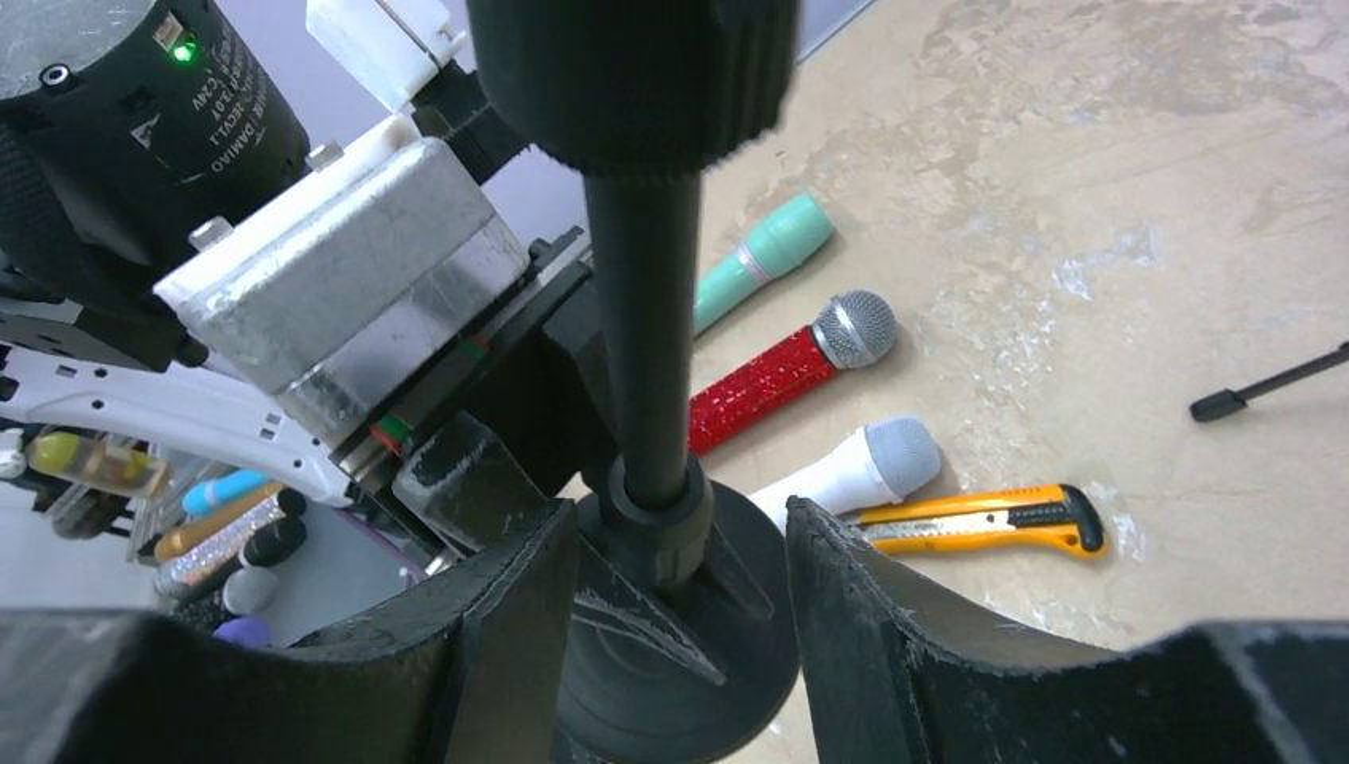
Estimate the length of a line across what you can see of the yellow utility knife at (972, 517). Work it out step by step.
True size ≈ 12.8 cm
Edge pixels: (856, 515), (1100, 521)
Size in pixels = √((1100 − 856)² + (521 − 515)²) = 244 px
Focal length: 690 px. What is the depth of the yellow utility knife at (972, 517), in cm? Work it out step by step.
Depth = focal length × true size ÷ size in pixels = 690 × 12.8 ÷ 244 = 36.2 cm
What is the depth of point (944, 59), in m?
0.548
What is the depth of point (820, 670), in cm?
10.4
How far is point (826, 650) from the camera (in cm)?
9.9
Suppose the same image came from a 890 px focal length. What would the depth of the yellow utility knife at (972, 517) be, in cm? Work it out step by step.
Depth = focal length × true size ÷ size in pixels = 890 × 12.8 ÷ 244 = 46.7 cm
